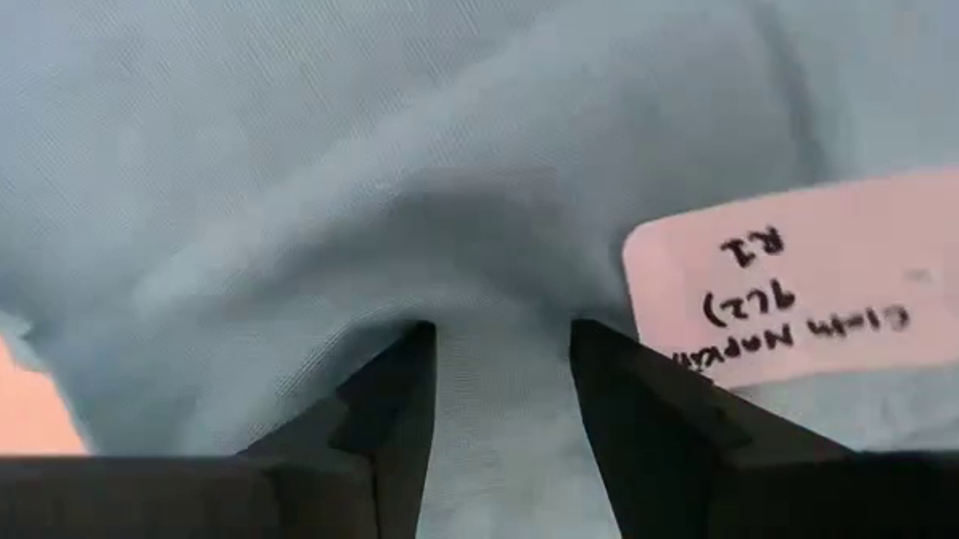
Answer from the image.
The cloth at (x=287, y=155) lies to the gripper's left.
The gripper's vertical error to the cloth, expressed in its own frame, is 4.0 cm up.
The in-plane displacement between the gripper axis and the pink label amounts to 5.7 cm to the right and 1.6 cm up.
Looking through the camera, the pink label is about 10.0 cm away.
